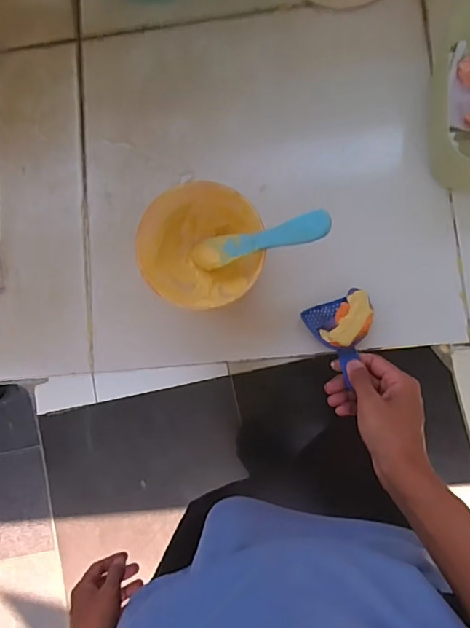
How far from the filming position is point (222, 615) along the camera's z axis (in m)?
0.32

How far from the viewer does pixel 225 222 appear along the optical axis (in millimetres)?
477

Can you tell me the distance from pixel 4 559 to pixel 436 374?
1336 mm

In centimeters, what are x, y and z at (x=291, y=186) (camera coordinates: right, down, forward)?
(6.2, -14.0, 51.2)

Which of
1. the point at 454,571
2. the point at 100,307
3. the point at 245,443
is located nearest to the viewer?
the point at 454,571

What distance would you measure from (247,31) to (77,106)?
0.21m

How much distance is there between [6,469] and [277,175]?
129.4 centimetres

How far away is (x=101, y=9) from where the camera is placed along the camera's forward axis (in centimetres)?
55.2

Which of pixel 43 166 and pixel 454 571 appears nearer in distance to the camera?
pixel 454 571

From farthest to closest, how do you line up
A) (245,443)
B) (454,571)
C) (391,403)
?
1. (245,443)
2. (391,403)
3. (454,571)

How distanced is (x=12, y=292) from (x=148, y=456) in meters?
0.91

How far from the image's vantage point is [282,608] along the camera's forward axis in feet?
1.07

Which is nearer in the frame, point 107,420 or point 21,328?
point 21,328

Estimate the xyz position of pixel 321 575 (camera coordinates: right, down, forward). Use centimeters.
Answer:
(6.6, 19.7, 35.0)

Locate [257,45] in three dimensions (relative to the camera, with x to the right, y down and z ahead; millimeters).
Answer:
(26, -304, 525)

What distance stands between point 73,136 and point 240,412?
91.8 cm

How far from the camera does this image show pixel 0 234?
54.0 centimetres

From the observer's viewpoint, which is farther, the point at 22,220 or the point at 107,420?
the point at 107,420

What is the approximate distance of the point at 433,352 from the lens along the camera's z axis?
4.099 ft

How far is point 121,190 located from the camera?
0.53 m

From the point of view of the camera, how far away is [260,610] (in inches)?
12.75

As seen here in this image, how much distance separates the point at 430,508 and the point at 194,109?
0.47m

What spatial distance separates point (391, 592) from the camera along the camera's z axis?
338mm
